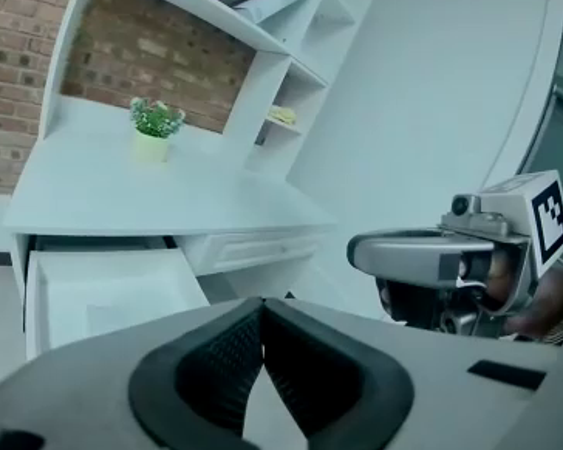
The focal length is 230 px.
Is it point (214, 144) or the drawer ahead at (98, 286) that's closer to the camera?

Closer: the drawer ahead at (98, 286)

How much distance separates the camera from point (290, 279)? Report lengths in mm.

Around 1149mm.

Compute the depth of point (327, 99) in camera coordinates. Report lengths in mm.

Looks like 1235mm.

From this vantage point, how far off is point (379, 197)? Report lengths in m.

Its depth is about 1.133m.

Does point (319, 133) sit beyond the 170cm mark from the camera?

No

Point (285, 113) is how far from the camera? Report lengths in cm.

Its depth is about 91.7cm.

